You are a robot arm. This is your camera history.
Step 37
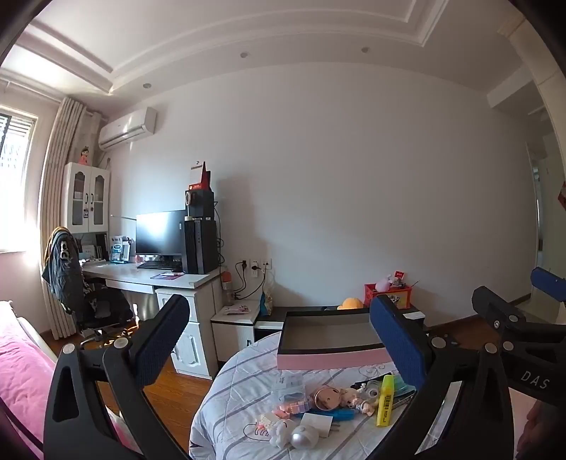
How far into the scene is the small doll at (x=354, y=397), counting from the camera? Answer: I'd estimate 0.28 m.
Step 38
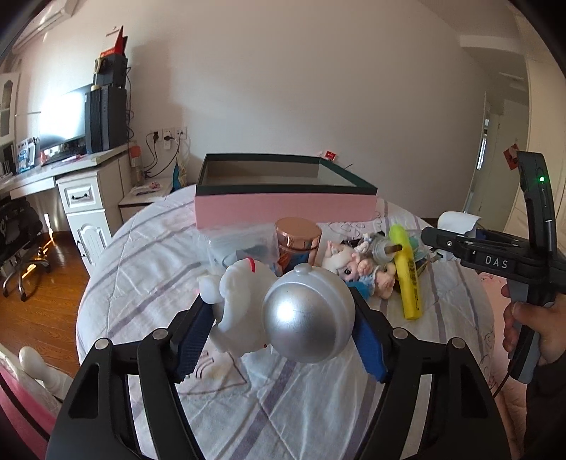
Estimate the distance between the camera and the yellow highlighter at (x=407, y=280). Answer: About 0.18 m.
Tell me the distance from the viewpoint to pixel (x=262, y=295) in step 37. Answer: Somewhere near 1.48 m.
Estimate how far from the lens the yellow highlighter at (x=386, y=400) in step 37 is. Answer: It's roughly 0.25 m from the lens.
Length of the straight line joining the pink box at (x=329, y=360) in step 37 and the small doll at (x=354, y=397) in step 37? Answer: They're about 0.14 m apart.
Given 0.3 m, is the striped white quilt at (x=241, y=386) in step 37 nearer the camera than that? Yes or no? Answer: no
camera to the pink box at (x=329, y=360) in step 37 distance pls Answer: Roughly 0.42 m from the viewpoint.
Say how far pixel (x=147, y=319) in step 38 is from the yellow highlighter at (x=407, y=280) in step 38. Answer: 0.23 m
